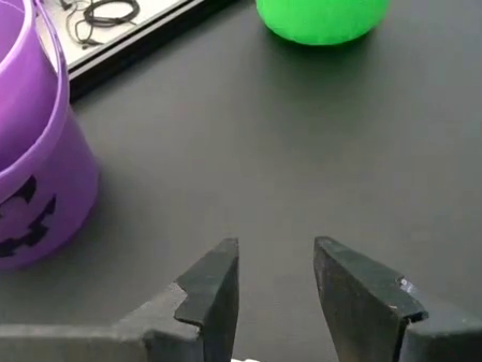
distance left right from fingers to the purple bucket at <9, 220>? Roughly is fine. Roughly 13 centimetres to the left for the purple bucket at <9, 220>.
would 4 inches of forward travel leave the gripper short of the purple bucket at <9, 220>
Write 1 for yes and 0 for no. 0
